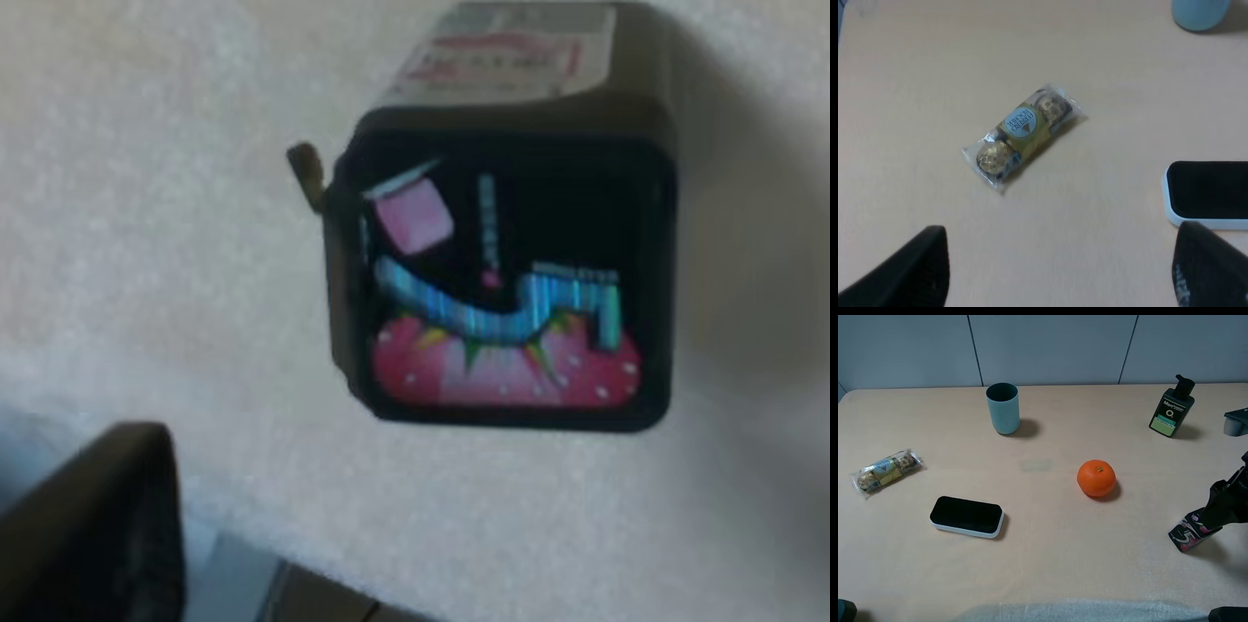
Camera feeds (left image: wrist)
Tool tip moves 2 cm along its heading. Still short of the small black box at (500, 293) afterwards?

yep

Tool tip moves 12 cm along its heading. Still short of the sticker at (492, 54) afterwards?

nope

